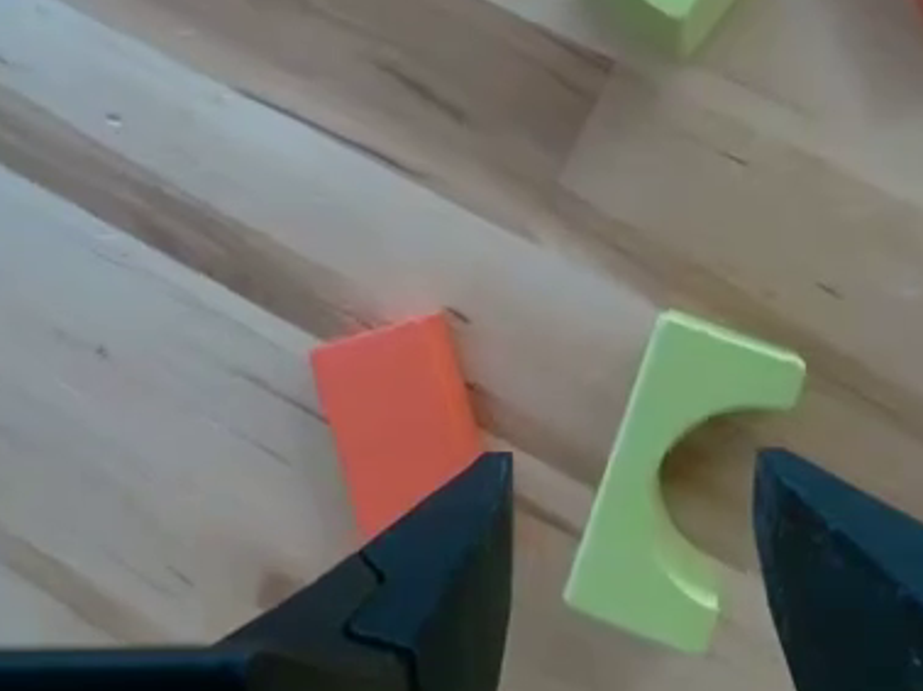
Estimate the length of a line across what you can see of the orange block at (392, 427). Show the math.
Physical size: about 3.0 cm
Endpoints: (338, 444), (467, 405)
Apparent size = sqrt((467 - 338)^2 + (444 - 405)^2) = 135 px
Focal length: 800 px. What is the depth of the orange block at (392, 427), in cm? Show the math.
Depth = focal length * physical size / apparent size = 800 * 3.0 / 135 = 17.8 cm
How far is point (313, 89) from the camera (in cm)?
18.7
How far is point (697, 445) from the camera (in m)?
0.178
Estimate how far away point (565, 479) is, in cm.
18.4
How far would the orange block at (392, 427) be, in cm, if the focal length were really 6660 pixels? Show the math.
Depth = focal length * physical size / apparent size = 6660 * 3.0 / 135 = 148.0 cm
